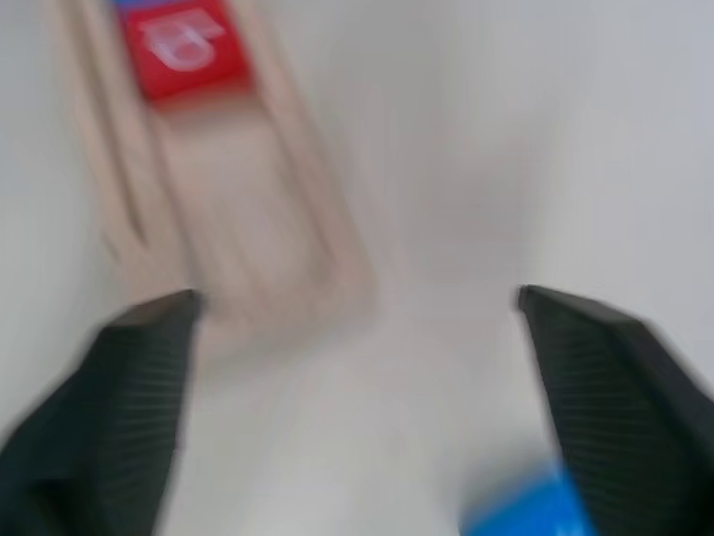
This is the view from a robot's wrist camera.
A string stretched from the spot at pixel <196, 86> to the spot at pixel <467, 486> would measure 12.6 centimeters.
A string stretched from the spot at pixel <404, 524> to the spot at pixel <431, 491> would measure 1.0 centimeters.
A string stretched from the spot at pixel <654, 400> to the spot at pixel <109, 173> would measure 12.8 centimeters.
The range from the camera to the spot at pixel <404, 524> is 13.3 centimeters.
From the camera's viewpoint, the closer of the spot at pixel <654, 400> and the spot at pixel <170, 121> is the spot at pixel <654, 400>.
The spot at pixel <109, 173> appears at a camera distance of 13.5 centimeters.
In this image, the depth of the spot at pixel <431, 491> is roughly 13.5 centimeters.
